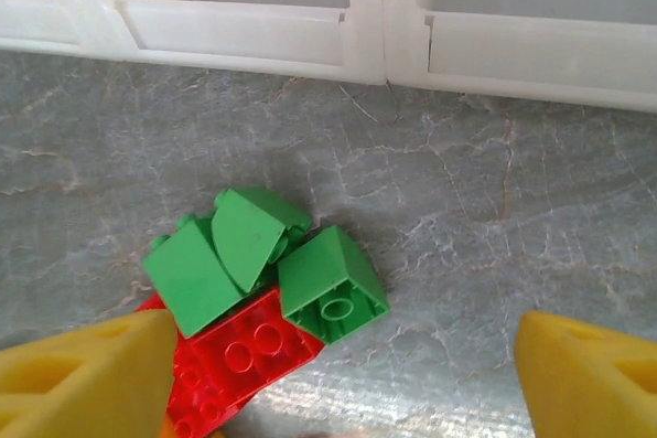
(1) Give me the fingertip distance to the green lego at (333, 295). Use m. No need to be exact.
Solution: 0.08 m
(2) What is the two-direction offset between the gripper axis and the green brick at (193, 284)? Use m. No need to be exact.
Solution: left 0.06 m, down 0.05 m
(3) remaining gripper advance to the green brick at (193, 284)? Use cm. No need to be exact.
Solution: 7 cm
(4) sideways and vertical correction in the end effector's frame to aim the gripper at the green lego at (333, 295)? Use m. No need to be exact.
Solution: left 0.01 m, down 0.04 m
